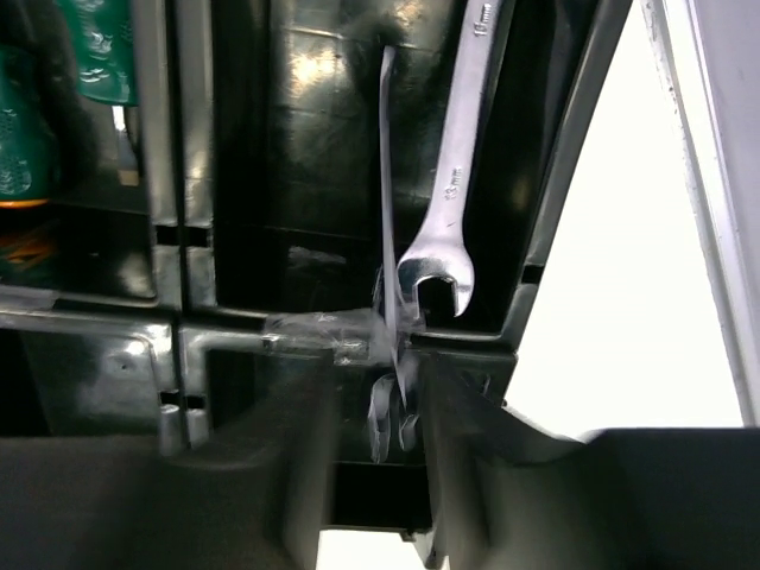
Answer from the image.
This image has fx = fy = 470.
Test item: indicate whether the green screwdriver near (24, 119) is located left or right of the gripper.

left

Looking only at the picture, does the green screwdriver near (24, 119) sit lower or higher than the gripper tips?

higher

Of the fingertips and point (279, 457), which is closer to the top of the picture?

the fingertips

